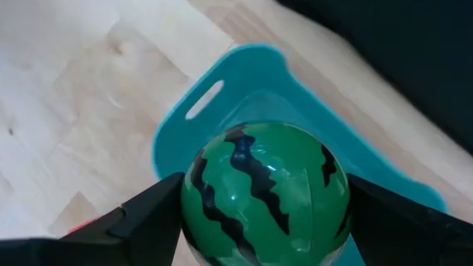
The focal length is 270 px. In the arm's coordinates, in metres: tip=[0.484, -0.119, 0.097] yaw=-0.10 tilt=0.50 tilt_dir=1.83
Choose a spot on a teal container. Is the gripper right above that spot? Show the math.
Teal container: pixel (262, 94)
Where the gripper would land: (267, 188)
Gap right in the picture ≈ -0.014 m
Gap up in the picture ≈ 0.067 m
Picture right, in the arm's axes = (cos(yaw), sin(yaw)) = (cos(-0.10), sin(-0.10)) = (0.995, -0.100)
Picture up, in the arm's axes = (-sin(yaw), cos(yaw)) = (0.100, 0.995)
Move = gap right * picture right + gap up * picture up = -0.014 * (0.995, -0.100) + 0.067 * (0.100, 0.995) = (-0.007, 0.068) m
New position = tip + move = (0.484, -0.119) + (-0.007, 0.068) = (0.477, -0.051) m
Distance to move = sqrt((-0.007)^2 + 0.068^2) = 0.068 m
Lined up (within 0.02 m)? 0.068 >= 0.02, so no
